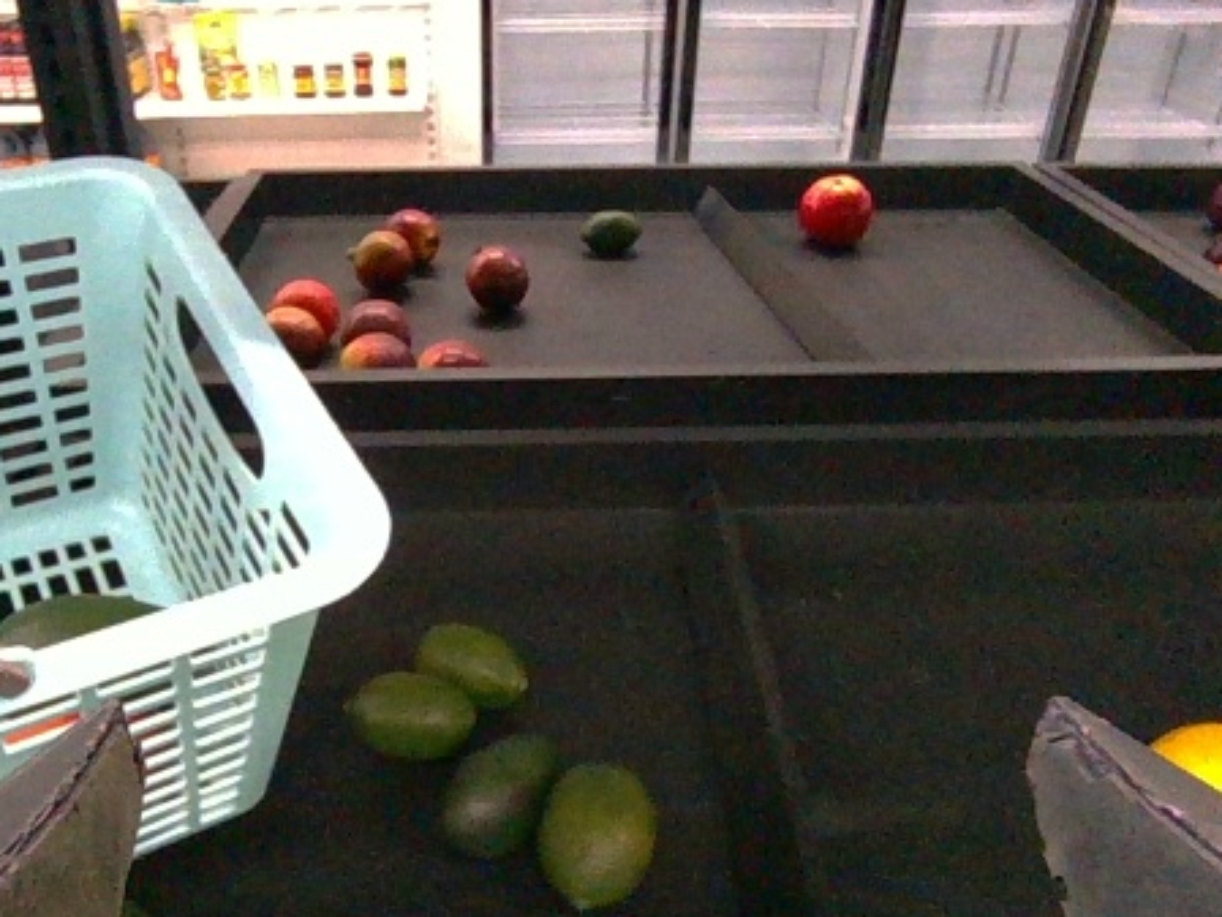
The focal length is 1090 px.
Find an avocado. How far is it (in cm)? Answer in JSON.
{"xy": [499, 787], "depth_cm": 62.3}
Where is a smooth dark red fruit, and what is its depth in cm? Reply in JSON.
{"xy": [499, 281], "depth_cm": 128.5}
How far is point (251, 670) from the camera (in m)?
0.363
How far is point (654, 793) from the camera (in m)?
0.672
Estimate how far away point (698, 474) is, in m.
0.927
